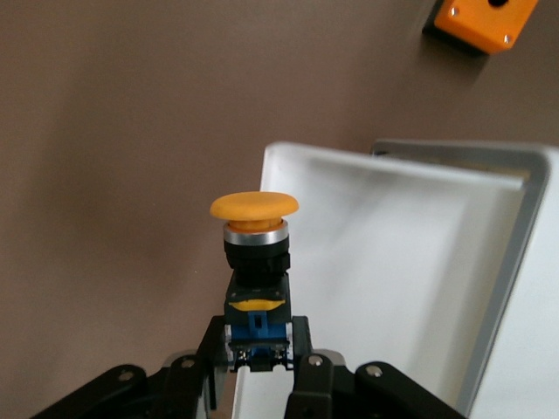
Give me the depth of the button located at (254, 236). Tell me briefly.
Close to 137 mm.
What distance separates point (270, 211) from the drawer located at (410, 263)? Tell me briefly.
Roughly 130 mm.
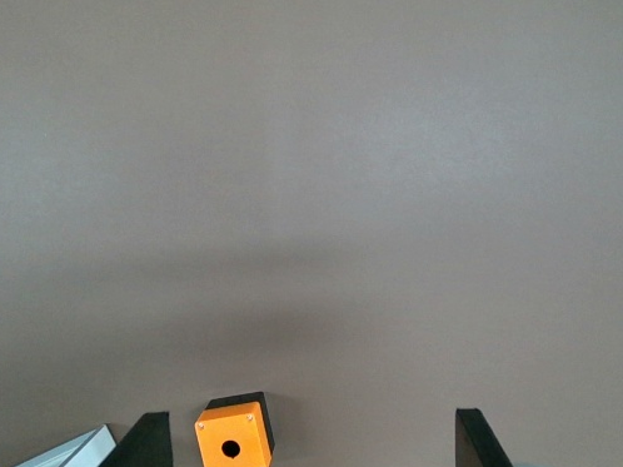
Give me the depth of the orange cube located at (234, 443). Tell me briefly.
Close to 585 mm.
What distance separates the orange cube located at (234, 443) from point (329, 192)? Tell me briefly.
Roughly 325 mm.
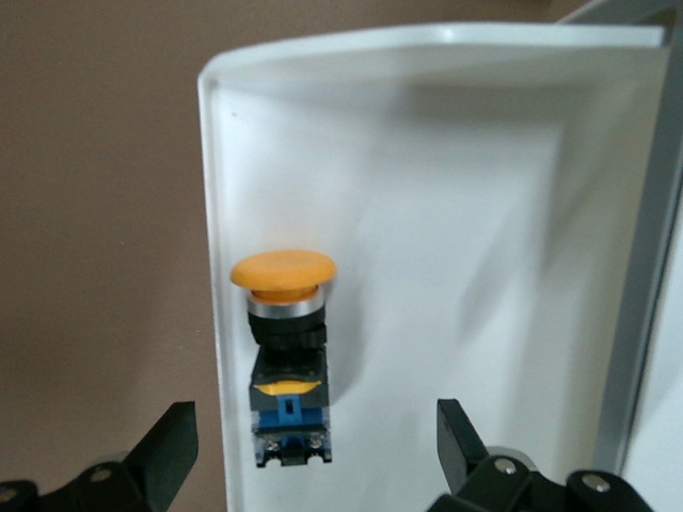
Give me the depth of point (61, 57). Tell me briefly.
Close to 342 mm.
What distance separates the drawer floor located at (448, 225) from point (276, 66)? Tell me briefly.
Roughly 84 mm.
